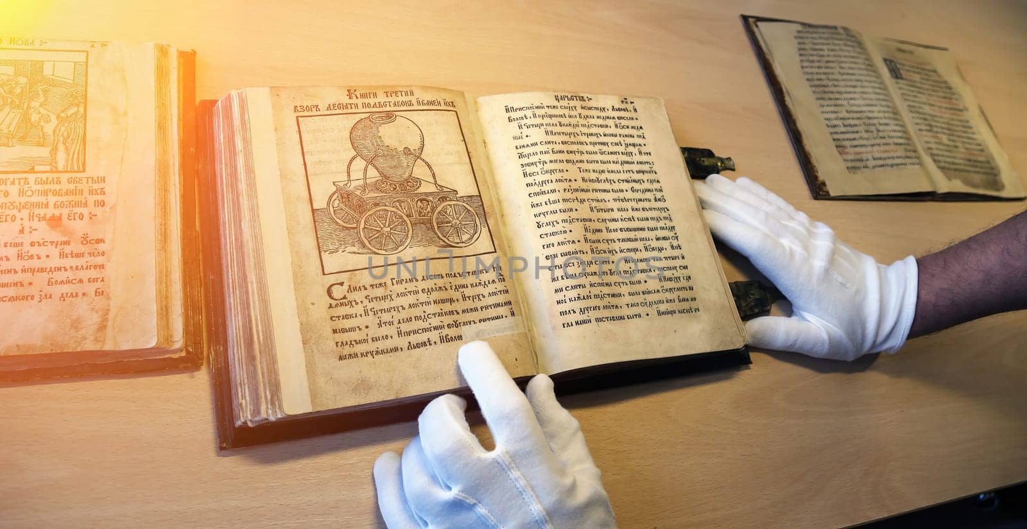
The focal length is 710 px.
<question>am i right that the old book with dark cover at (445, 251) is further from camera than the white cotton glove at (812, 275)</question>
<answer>no</answer>
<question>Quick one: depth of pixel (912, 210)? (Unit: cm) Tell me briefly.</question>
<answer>The camera is separated from pixel (912, 210) by 67.0 cm.</answer>
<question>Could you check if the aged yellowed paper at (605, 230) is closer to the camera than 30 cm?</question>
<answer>no</answer>
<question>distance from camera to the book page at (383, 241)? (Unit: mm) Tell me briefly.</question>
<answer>The book page at (383, 241) sits 455 mm from the camera.</answer>
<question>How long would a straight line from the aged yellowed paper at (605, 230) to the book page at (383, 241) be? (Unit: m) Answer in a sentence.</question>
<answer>The real-world distance between the aged yellowed paper at (605, 230) and the book page at (383, 241) is approximately 0.159 m.</answer>
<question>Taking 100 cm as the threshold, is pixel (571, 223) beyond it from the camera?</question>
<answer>no</answer>
